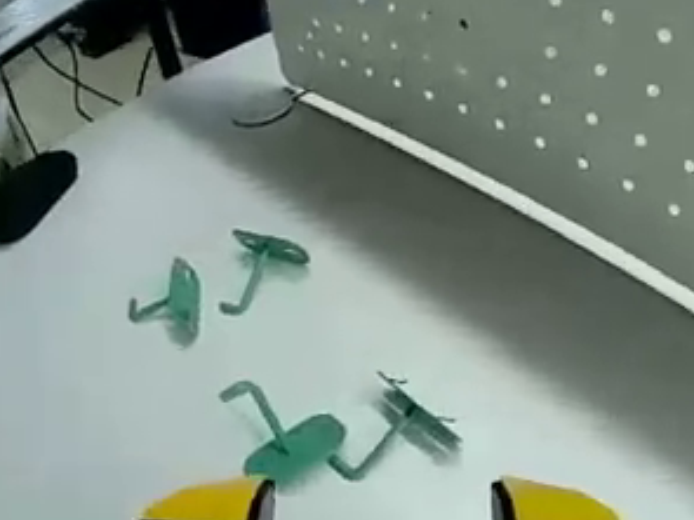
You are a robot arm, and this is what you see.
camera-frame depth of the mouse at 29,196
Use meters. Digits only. 0.332
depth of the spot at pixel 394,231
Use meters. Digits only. 0.276
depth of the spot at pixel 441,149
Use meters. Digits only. 0.303
